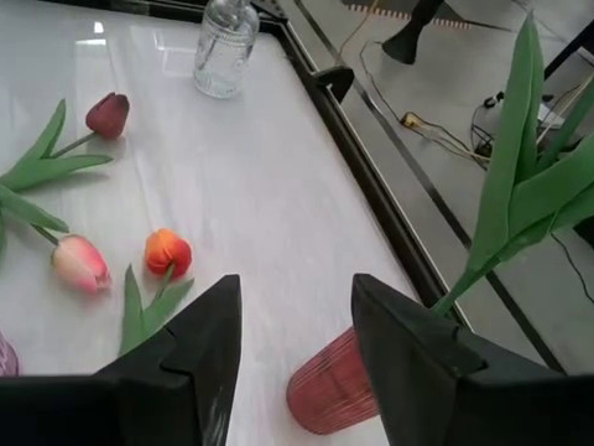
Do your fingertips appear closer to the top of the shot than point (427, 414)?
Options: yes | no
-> yes
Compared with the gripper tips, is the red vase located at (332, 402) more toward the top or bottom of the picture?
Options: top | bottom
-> bottom
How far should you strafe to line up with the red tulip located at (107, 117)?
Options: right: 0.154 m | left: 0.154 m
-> left: 0.154 m
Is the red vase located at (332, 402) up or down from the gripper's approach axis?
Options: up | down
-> down
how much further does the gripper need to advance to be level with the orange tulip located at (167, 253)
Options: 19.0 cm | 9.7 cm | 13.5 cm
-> 19.0 cm
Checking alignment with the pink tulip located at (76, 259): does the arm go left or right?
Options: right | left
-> left
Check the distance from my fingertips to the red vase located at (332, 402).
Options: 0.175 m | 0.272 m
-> 0.175 m
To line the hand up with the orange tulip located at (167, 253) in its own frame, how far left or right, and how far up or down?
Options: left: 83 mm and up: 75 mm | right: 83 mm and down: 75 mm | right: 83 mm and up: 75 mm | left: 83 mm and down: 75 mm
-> left: 83 mm and down: 75 mm
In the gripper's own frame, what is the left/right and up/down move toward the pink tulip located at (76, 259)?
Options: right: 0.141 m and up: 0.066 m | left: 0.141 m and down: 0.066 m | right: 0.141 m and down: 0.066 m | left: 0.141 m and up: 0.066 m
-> left: 0.141 m and down: 0.066 m
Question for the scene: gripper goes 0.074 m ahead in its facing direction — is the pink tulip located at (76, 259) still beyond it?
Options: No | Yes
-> Yes
